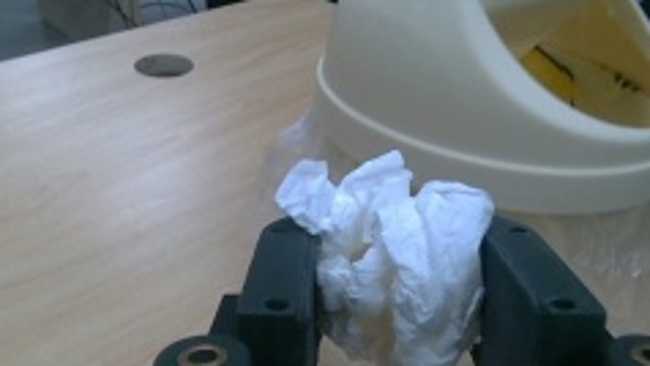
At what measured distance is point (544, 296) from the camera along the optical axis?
0.075m

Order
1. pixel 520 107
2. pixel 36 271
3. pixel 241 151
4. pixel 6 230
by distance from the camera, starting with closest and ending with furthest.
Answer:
pixel 520 107 < pixel 36 271 < pixel 6 230 < pixel 241 151

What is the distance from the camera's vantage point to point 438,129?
17.2cm

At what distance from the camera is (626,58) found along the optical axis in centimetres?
24.2

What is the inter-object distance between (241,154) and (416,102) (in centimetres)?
25.9

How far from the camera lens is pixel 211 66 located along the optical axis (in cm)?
53.2

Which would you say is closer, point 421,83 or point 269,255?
point 269,255

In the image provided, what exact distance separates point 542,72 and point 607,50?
3.0cm

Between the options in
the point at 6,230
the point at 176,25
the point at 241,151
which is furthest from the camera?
the point at 176,25

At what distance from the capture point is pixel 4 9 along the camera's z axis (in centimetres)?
213.0

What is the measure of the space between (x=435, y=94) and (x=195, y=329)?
175 mm

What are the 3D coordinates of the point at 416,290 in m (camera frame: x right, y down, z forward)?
(0.014, 0.016, 0.089)

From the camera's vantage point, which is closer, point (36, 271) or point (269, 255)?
point (269, 255)

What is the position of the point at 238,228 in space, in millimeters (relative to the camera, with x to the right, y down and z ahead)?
(-50, 27, 349)

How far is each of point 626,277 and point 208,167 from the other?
0.906ft

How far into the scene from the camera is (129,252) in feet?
1.065

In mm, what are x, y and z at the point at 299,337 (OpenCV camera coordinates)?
(-3, 19, 73)

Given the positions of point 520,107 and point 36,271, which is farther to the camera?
point 36,271

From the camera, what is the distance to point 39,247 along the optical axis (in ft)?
1.054

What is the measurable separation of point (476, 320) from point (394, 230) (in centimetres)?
1.9

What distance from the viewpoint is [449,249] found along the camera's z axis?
93 millimetres

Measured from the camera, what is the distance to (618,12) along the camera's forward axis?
0.231 meters

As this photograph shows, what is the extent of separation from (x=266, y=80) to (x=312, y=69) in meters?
0.052
